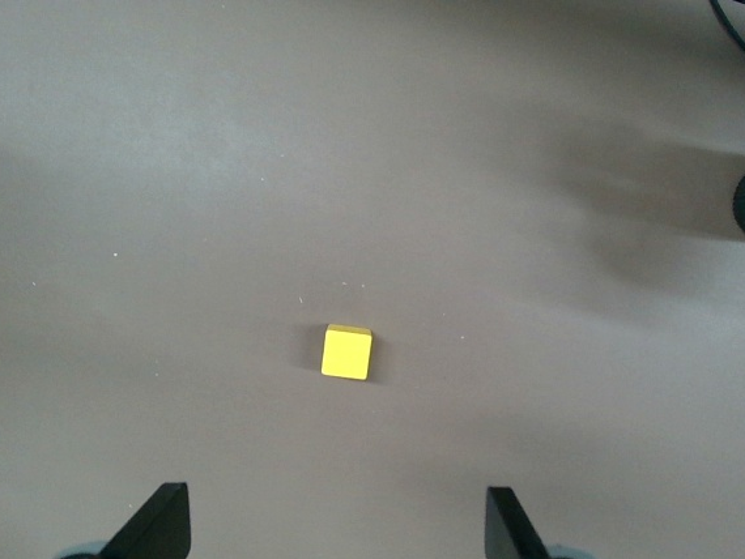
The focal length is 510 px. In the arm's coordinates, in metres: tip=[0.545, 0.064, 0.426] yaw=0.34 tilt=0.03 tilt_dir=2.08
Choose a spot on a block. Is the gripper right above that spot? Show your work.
Block: at (348, 354)
Spot straight below the gripper: (364, 338)
Error right in the picture ~ -0.017 m
Error up in the picture ~ -0.017 m
Picture right, in the arm's axes = (cos(yaw), sin(yaw)) = (cos(0.34), sin(0.34)) = (0.943, 0.333)
Picture up, in the arm's axes = (-sin(yaw), cos(yaw)) = (-0.333, 0.943)
Move = error right * picture right + error up * picture up = -0.017 * (0.943, 0.333) + (-0.017) * (-0.333, 0.943) = (-0.010, -0.022) m
Goal = tip + move = (0.545, 0.064) + (-0.010, -0.022) = (0.535, 0.042) m
Distance to move = sqrt((-0.010)**2 + (-0.022)**2) = 0.024 m
Lined up (within 0.02 m)? 0.024 >= 0.02, so no
